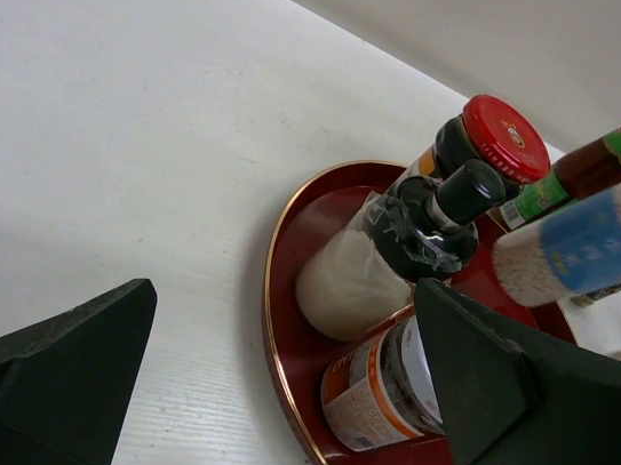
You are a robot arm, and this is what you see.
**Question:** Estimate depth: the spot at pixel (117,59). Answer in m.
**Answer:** 0.338 m.

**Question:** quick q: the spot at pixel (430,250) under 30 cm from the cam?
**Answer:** Yes.

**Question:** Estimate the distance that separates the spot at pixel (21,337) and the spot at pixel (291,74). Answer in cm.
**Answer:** 39.3 cm.

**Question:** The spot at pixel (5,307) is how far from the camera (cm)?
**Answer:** 21.5 cm.

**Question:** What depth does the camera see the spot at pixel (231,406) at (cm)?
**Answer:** 24.6 cm.

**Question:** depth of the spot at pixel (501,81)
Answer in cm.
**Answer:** 63.1 cm.

